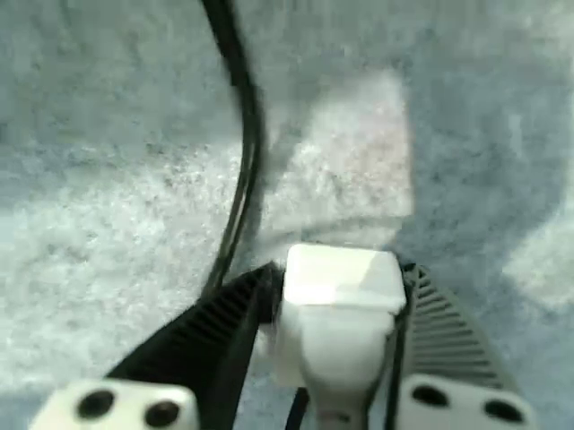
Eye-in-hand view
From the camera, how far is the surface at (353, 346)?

9.5 cm

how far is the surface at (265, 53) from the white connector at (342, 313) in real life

6.3 cm

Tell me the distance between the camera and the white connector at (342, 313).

10.0 cm

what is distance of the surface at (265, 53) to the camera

7.5 cm

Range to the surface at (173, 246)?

10.2 cm

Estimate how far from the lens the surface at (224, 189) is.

9.2 cm

